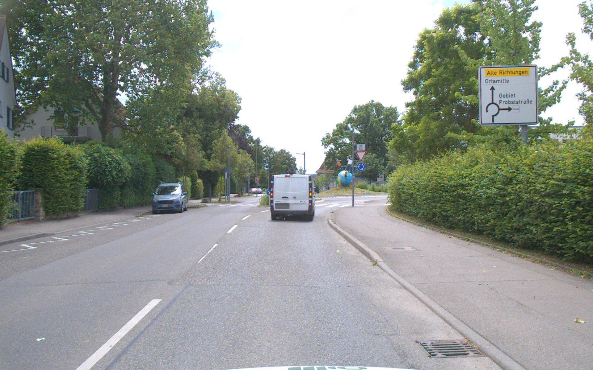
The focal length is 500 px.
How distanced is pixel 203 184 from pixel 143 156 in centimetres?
3549

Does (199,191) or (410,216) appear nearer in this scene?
(410,216)

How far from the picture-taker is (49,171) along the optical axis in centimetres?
2030

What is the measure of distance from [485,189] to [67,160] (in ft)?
58.1

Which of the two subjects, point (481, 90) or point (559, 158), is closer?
point (559, 158)

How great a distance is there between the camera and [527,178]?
1032cm

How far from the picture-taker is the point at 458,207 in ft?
47.6

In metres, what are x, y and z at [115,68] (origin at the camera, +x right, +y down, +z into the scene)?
(-14.39, -8.36, 38.50)

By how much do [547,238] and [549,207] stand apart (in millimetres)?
698

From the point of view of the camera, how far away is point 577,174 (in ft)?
27.5

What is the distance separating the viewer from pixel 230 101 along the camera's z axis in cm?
7156

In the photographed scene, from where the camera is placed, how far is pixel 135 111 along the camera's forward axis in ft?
133

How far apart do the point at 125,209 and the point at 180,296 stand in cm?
2587

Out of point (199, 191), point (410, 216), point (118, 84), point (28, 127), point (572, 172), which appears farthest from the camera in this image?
point (199, 191)

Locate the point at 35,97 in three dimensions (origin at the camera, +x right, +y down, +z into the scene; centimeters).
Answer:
(-2253, -679, 4225)

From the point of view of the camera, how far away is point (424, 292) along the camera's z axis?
7.05m

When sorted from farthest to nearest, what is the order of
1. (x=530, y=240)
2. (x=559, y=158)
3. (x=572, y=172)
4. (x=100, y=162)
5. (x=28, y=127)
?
(x=28, y=127) > (x=100, y=162) > (x=530, y=240) > (x=559, y=158) > (x=572, y=172)

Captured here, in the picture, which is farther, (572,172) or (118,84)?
(118,84)

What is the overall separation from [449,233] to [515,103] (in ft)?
12.8

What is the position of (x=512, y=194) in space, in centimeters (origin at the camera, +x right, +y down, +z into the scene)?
(468, 26, 1107)

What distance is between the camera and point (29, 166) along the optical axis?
20.0 m

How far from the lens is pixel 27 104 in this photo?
41338 millimetres

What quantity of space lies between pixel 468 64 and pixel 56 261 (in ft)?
46.3
